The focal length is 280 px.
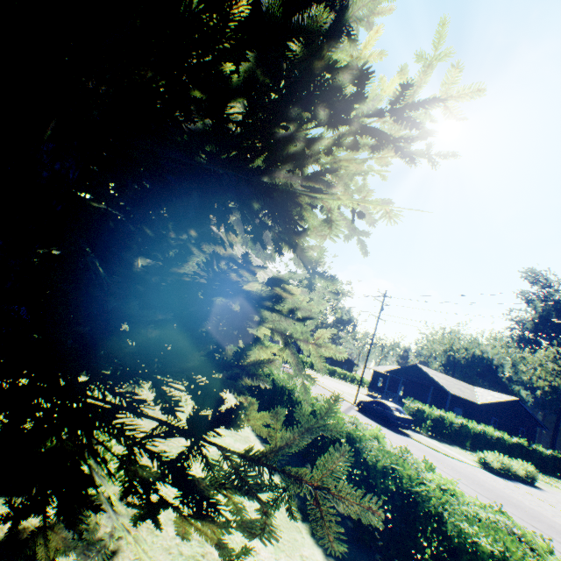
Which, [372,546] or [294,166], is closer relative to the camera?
[294,166]

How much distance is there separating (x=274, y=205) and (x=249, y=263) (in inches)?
50.9

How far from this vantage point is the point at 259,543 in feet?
15.0

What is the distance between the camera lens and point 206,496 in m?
1.93

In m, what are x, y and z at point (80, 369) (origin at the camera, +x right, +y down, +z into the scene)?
(-1.47, 0.65, 2.05)

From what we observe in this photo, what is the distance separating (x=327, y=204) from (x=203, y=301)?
9.42ft

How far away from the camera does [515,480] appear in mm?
18594

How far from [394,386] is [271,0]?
169 ft

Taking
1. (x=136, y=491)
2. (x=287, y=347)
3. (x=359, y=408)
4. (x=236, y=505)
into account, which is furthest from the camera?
(x=359, y=408)

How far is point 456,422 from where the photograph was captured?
26.0 m

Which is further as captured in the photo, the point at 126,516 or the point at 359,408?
the point at 359,408

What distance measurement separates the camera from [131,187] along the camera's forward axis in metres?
8.25

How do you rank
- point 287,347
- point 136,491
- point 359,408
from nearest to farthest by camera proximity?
point 136,491
point 287,347
point 359,408

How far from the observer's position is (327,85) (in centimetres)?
333

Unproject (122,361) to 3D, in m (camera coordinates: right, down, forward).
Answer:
(-1.25, 0.64, 2.21)

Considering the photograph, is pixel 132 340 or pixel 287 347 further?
pixel 287 347

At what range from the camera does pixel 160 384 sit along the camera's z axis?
7.29 ft

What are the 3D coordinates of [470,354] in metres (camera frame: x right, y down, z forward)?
(42.67, 16.65, 63.06)

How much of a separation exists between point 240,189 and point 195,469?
234 inches

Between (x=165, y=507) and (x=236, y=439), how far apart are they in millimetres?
7163

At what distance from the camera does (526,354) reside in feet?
210

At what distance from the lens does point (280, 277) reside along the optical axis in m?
4.39

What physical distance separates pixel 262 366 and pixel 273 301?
232 centimetres
